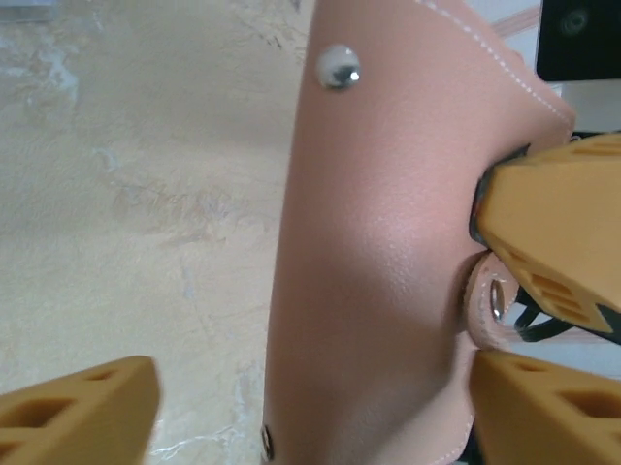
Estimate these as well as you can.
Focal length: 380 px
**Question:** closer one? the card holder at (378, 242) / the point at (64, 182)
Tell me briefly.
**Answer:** The card holder at (378, 242) is in front.

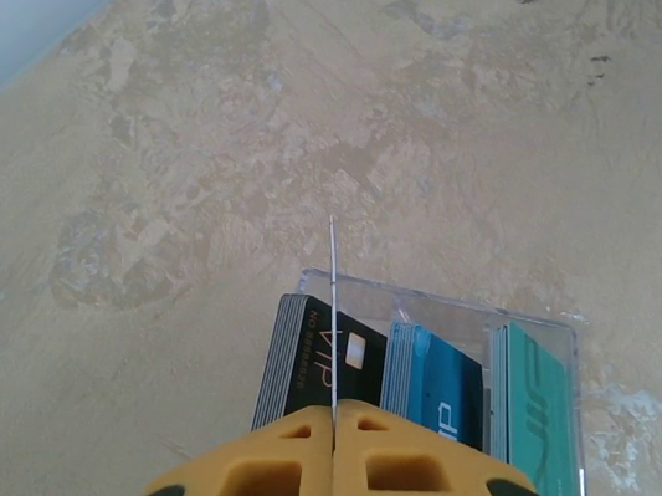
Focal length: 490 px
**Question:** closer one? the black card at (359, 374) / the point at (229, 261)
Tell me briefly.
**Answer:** The black card at (359, 374) is in front.

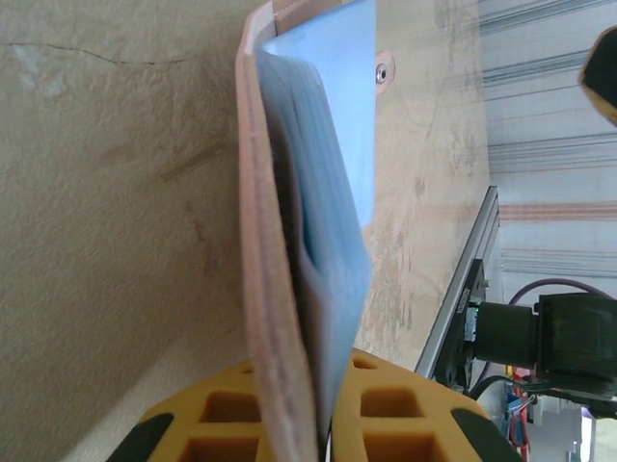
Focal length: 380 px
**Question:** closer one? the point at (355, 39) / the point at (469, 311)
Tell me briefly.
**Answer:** The point at (355, 39) is in front.

